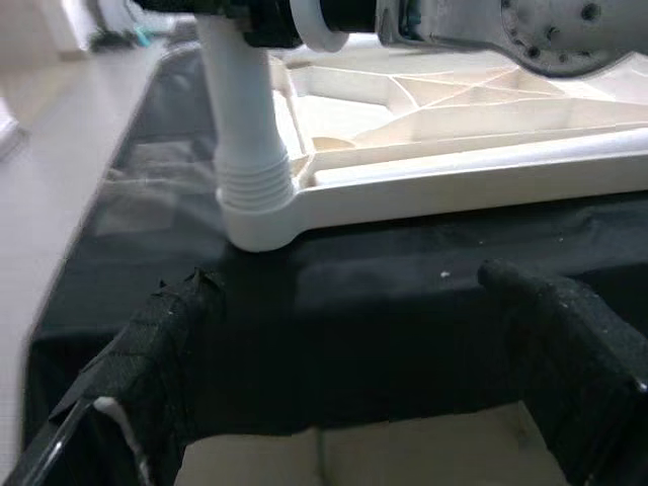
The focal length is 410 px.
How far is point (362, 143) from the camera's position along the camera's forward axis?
1.150ft

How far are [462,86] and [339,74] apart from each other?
5.59 inches

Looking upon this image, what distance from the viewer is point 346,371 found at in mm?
274

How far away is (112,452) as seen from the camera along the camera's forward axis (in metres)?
0.061

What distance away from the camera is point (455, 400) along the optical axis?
0.983 feet

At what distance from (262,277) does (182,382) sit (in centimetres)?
18.7

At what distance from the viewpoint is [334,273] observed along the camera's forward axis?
0.866ft

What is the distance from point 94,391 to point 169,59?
23.86 inches

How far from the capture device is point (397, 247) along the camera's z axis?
281 mm

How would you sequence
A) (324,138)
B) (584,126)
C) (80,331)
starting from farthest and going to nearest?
(584,126), (324,138), (80,331)

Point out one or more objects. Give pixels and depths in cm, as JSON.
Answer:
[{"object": "socket", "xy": [259, 231], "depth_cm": 28.0}]

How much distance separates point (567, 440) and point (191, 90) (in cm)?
50.9

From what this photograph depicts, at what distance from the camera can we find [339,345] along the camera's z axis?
0.863 ft

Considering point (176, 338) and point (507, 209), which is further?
point (507, 209)

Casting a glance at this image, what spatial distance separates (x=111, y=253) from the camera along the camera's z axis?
0.923 ft

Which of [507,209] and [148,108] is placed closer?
[507,209]

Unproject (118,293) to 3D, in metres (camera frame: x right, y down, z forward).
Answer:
(-0.130, 0.030, 0.255)

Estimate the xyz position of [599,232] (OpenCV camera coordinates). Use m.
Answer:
(0.189, -0.009, 0.286)
